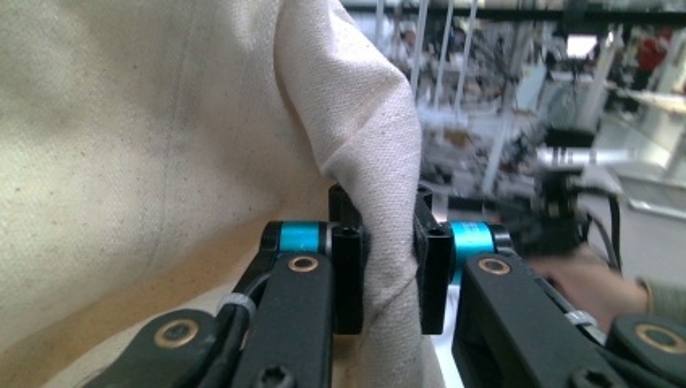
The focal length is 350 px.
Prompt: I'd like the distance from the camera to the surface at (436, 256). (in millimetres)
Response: It's about 84 mm away.

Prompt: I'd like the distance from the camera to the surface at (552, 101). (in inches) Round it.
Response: It's about 106 in away.

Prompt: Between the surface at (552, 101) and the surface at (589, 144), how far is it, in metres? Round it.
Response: I'd say 0.46 m.

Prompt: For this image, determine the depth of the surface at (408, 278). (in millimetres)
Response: 85 mm.

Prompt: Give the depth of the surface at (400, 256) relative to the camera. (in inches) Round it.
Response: Its depth is about 3 in.

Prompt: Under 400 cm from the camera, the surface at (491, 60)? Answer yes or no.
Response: Yes

